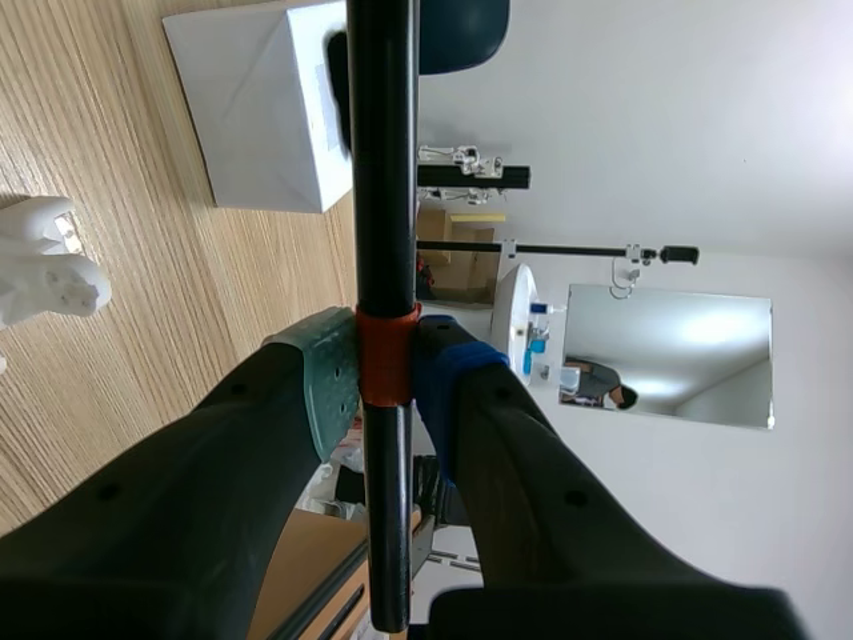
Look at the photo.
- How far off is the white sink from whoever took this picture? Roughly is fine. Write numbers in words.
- Two thousand one hundred fifty-eight millimetres.
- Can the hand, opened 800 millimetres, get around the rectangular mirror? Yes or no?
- Yes.
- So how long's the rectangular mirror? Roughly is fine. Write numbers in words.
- Eight hundred ninety-nine millimetres.
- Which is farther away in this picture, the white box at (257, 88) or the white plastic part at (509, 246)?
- The white plastic part.
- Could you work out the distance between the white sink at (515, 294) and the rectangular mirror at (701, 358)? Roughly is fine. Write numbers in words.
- Nine hundred forty-three millimetres.
